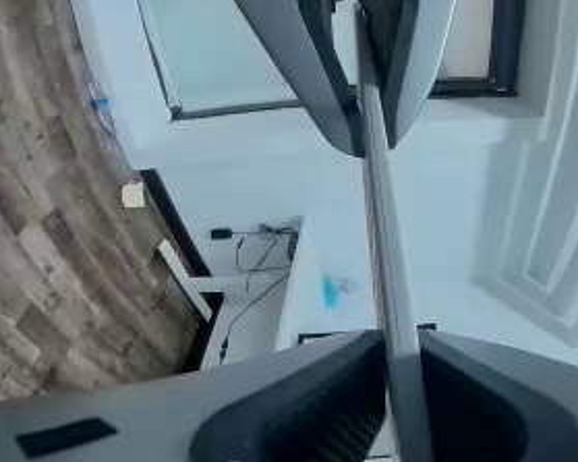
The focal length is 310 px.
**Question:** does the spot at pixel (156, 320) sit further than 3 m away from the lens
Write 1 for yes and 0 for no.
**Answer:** 0

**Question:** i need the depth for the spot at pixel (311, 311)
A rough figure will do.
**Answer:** About 1.3 m.

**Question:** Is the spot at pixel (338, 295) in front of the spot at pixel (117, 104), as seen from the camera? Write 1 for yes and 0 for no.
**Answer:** 0

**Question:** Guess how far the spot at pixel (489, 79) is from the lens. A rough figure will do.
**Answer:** About 1.0 m.

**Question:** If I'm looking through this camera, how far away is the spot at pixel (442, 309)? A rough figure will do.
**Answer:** About 1.5 m.

